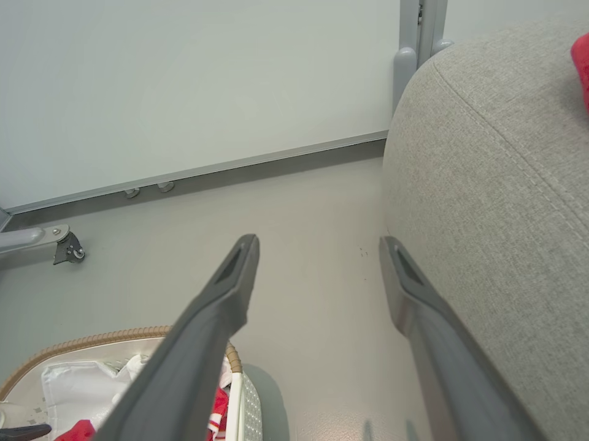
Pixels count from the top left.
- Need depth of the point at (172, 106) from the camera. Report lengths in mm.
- About 566 mm.
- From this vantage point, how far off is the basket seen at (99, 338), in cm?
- About 35.3 cm.
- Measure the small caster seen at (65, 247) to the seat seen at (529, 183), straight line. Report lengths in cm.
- About 77.1 cm.
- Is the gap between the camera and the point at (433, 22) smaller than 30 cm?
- Nope.
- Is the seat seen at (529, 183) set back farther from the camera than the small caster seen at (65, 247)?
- Nope.
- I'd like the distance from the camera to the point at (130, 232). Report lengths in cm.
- About 69.3 cm.
